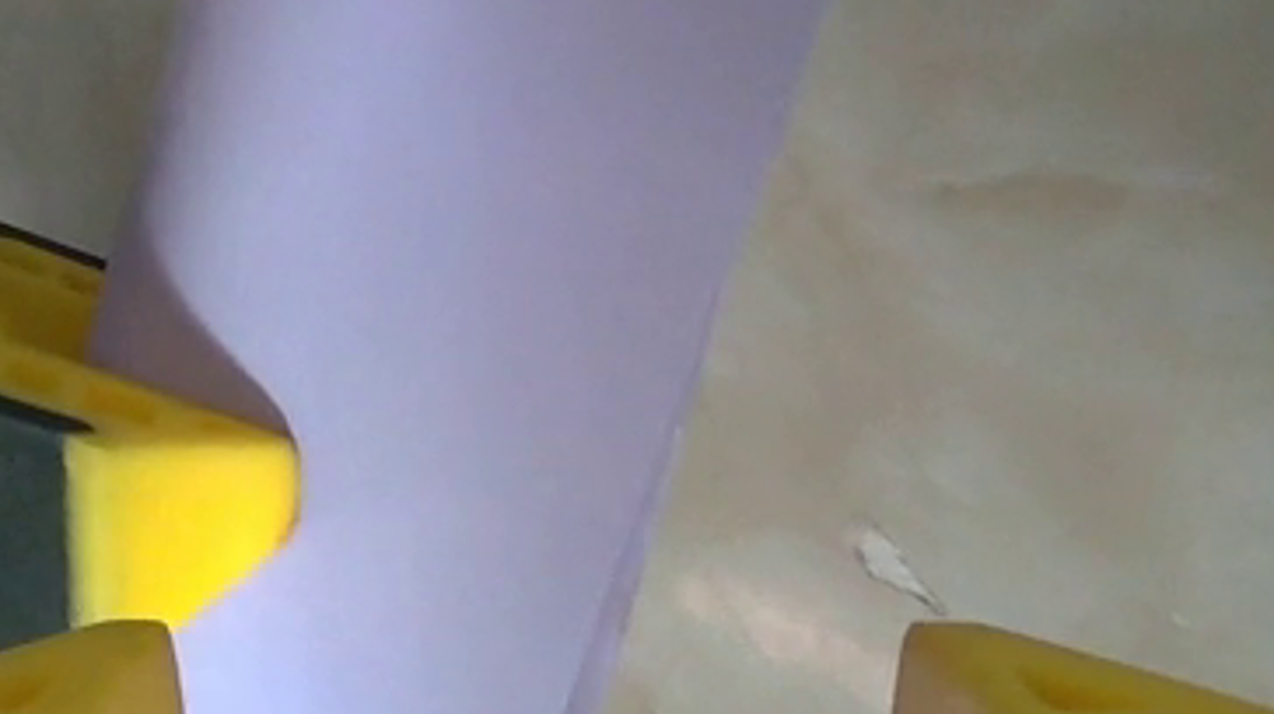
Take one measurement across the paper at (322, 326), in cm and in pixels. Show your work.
Physical span: about 8.6 cm
Edge pixels: (113, 260), (677, 439)
Apparent span = sqrt((677 - 113)^2 + (439 - 260)^2) = 592 px
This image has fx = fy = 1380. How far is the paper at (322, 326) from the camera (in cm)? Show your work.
Distance = focal length * physical span / apparent span = 1380 * 8.6 / 592 = 20.0 cm
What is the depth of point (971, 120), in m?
0.155
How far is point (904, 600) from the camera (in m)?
0.162
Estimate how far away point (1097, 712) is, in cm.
7.6
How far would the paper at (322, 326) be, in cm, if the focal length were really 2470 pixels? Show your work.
Distance = focal length * physical span / apparent span = 2470 * 8.6 / 592 = 35.9 cm
